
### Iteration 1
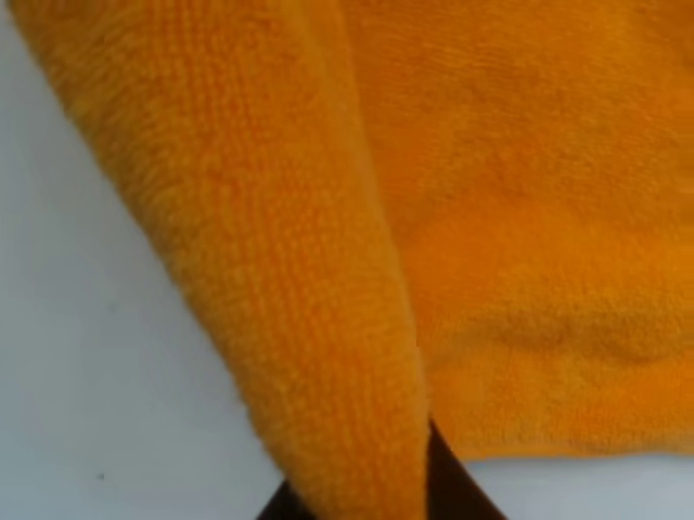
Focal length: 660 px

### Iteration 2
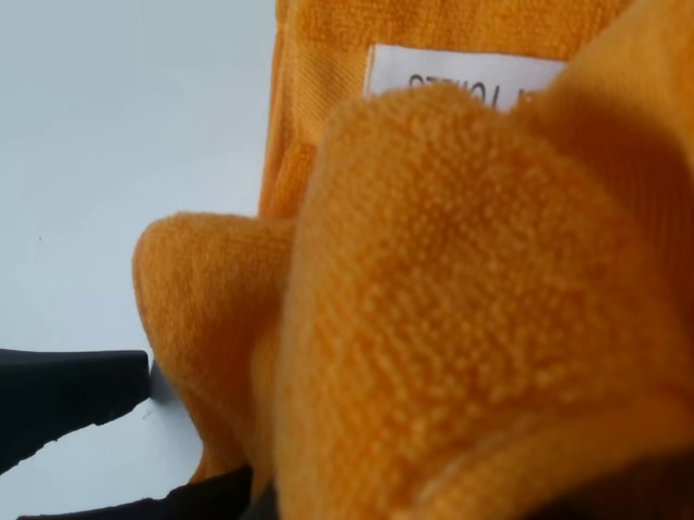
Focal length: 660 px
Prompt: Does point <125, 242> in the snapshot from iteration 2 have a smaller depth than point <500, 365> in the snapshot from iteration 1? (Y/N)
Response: N

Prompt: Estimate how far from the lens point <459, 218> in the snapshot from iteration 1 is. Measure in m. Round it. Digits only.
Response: 0.19

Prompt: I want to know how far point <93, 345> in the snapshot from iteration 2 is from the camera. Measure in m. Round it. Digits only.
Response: 0.28

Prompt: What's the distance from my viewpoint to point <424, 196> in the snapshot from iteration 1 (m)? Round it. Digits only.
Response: 0.19

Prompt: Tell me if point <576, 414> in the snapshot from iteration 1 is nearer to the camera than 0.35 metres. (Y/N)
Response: Y

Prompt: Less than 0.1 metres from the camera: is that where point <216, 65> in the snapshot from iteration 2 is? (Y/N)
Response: N

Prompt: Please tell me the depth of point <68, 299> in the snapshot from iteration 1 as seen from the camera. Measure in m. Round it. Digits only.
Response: 0.18

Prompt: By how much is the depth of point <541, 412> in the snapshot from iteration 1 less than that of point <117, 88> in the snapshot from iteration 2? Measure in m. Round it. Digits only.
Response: 0.04

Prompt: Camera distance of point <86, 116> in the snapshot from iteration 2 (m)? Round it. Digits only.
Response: 0.27

